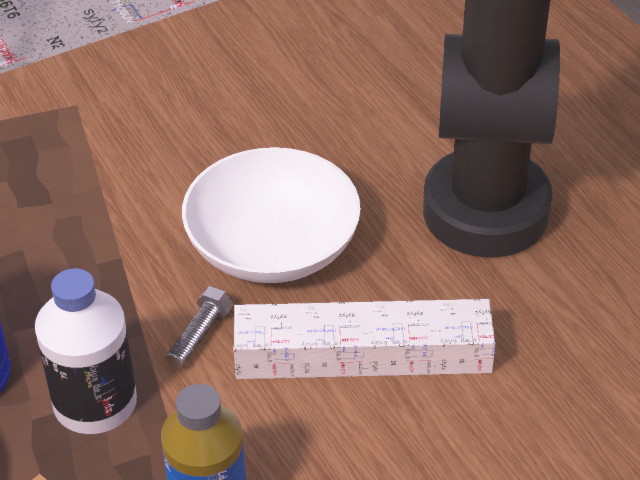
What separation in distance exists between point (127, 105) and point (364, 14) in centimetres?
26.3

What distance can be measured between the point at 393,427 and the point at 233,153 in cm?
33.7

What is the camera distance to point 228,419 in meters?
1.016

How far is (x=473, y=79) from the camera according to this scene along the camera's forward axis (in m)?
1.144

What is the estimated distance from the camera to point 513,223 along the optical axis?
1228 millimetres

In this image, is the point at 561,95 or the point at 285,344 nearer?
the point at 285,344

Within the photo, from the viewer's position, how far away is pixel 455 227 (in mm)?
1232

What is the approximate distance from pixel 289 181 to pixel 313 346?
205mm

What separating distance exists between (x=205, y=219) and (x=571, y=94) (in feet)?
1.245

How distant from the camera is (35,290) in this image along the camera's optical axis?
4.031 ft

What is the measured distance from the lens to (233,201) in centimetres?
128.2

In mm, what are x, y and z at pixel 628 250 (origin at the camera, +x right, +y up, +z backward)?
(261, -9, -1254)

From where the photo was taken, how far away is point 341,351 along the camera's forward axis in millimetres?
1139

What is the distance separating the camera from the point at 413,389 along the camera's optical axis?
1152 mm

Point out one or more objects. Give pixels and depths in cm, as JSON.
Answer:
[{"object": "bolt", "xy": [199, 325], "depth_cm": 117.5}, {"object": "box", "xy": [363, 339], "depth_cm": 114.0}]

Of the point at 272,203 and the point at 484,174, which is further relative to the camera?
the point at 272,203

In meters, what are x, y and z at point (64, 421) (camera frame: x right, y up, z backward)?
(-0.194, -0.138, -1.125)

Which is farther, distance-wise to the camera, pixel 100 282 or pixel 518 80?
pixel 100 282
